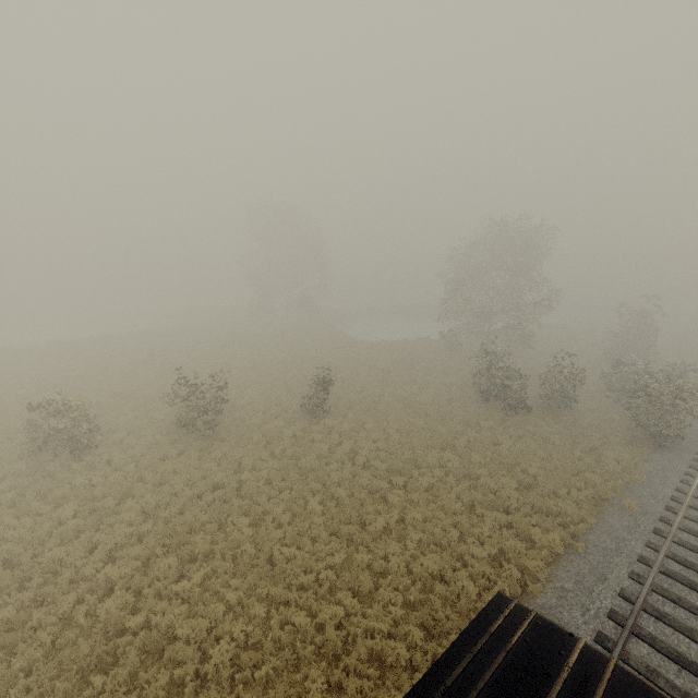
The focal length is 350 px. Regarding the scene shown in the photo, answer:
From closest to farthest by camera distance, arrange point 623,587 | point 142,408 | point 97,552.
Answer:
point 623,587, point 97,552, point 142,408

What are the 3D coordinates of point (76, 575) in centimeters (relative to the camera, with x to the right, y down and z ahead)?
(-857, 713, 1099)

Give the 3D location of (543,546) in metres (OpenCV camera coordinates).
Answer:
(6.95, 7.07, 12.46)

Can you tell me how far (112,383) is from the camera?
26234 mm

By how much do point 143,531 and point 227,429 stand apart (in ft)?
24.6

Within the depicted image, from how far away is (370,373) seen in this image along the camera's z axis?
103 ft

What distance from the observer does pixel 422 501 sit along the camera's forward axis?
47.3 ft

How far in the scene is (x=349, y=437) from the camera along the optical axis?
1998 cm

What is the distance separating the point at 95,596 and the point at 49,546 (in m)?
3.26

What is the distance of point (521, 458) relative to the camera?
730 inches

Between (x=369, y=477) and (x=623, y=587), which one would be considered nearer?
(x=623, y=587)

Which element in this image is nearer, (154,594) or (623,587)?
(154,594)

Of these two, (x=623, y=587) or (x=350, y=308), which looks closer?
(x=623, y=587)

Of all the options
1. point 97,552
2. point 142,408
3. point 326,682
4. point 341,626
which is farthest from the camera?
point 142,408

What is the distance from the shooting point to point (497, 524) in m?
13.7

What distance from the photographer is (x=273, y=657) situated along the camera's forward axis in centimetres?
855

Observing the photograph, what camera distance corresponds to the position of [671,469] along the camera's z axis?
56.5ft

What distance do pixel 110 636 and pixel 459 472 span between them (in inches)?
547

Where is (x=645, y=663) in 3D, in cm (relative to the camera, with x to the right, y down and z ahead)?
(717, 761, 845)
